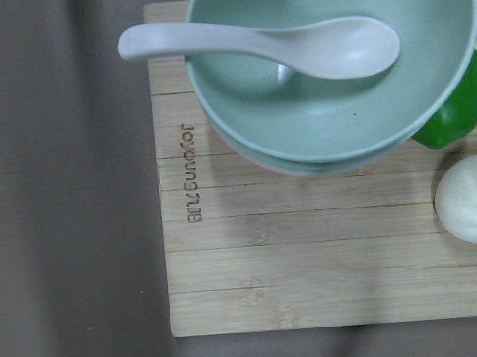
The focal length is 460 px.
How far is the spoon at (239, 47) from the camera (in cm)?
24.2
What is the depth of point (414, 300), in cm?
32.8
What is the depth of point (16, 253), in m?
0.35
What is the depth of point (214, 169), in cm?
32.4
